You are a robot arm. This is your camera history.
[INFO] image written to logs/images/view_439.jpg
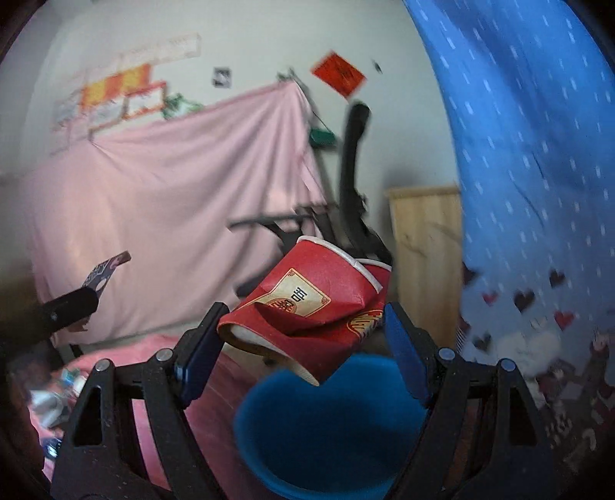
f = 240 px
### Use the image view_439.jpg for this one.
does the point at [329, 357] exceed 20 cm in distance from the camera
No

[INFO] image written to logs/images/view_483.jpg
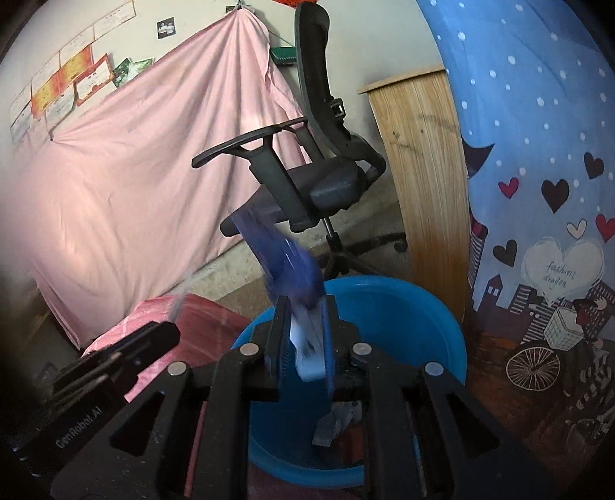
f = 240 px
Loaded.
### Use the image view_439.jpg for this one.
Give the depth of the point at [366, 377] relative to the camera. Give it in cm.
Close to 33.4 cm.

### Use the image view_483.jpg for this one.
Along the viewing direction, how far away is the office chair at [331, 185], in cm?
I'd estimate 58.7 cm.

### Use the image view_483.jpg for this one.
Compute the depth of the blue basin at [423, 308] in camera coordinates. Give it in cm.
Roughly 24.0 cm from the viewpoint.

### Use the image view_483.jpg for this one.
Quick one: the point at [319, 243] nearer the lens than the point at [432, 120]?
No

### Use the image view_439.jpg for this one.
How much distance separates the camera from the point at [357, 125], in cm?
Looks like 58.1 cm.

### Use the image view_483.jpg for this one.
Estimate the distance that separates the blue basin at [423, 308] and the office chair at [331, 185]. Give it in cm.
About 42.0 cm.

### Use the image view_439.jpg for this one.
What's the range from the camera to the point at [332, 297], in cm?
The camera is 11.3 cm from the point at [332, 297].

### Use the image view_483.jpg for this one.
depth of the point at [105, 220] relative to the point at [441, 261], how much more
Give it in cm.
Looks like 32.4 cm.

